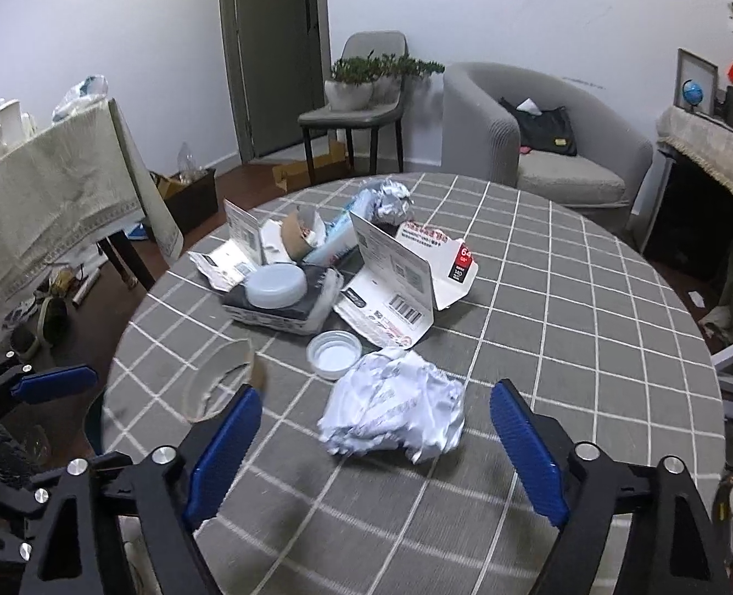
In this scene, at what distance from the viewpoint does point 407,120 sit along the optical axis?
159.4cm

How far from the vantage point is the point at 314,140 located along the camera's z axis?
8.576 ft

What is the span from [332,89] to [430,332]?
1.432 meters

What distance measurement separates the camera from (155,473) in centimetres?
6.3

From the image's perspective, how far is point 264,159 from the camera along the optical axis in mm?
2329

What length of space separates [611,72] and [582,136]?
43.4 cm

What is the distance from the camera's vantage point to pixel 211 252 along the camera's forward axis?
305 millimetres

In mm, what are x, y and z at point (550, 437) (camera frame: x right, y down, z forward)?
(51, 40, 78)

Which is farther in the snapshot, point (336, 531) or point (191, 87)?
point (191, 87)

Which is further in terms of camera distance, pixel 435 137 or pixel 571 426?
pixel 435 137

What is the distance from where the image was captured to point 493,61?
118.1 cm

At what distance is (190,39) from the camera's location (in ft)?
4.805

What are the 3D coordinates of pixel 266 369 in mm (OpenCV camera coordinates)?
(-61, 44, 196)

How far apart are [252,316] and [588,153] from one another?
1348 millimetres

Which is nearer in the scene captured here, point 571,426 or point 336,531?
point 336,531

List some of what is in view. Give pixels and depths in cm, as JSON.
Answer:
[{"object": "white bottle cap", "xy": [334, 354], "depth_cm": 19.5}, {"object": "grey armchair", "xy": [568, 176], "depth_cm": 86.2}, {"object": "crumpled white paper ball", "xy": [396, 411], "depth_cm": 13.1}]

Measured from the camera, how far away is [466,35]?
45.44 inches

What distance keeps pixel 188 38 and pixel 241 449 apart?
245.7 centimetres
